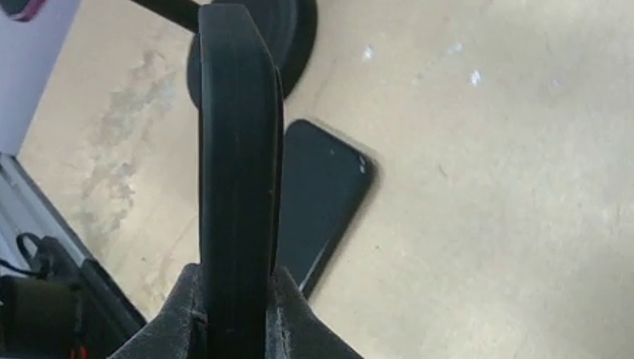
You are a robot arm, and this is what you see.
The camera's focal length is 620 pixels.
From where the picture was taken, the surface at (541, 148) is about 28.2 cm away.
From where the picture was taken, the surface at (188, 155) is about 44.8 cm away.
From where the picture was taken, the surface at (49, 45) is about 65.5 cm away.
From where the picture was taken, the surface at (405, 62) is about 34.2 cm away.
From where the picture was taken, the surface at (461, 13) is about 32.7 cm away.
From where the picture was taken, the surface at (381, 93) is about 34.7 cm away.
